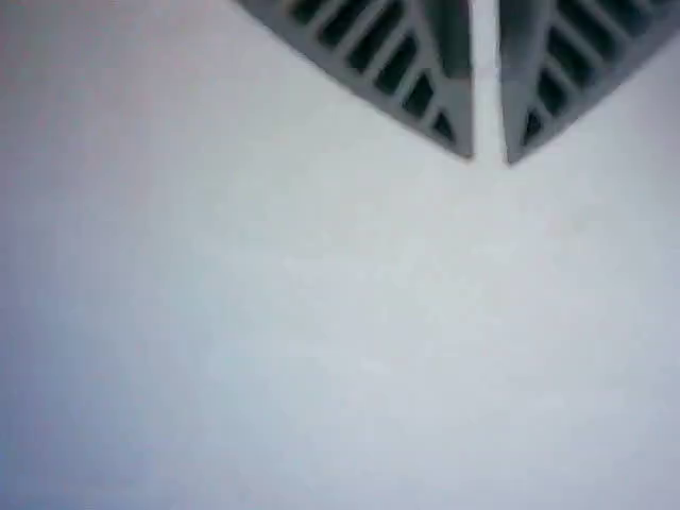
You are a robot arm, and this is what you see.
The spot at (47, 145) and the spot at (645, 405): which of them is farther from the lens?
the spot at (645, 405)

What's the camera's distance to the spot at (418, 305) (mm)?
approx. 194mm

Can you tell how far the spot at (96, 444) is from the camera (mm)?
approx. 142mm

